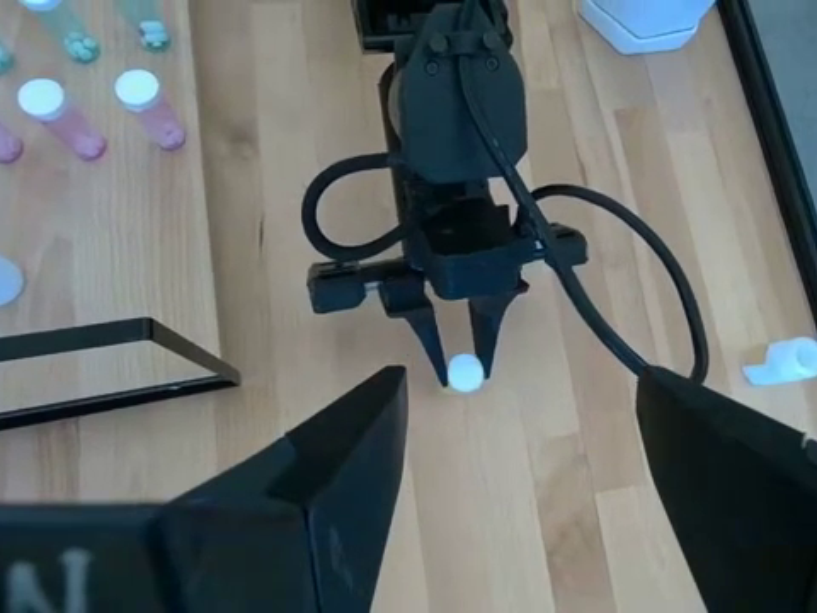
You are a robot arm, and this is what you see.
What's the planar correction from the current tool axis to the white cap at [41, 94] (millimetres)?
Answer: Left: 277 millimeters, then up: 59 millimeters.
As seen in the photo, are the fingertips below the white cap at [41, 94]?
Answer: Yes.
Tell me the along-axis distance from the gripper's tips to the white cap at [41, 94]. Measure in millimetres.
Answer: About 272 millimeters.
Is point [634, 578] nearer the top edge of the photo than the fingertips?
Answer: No.
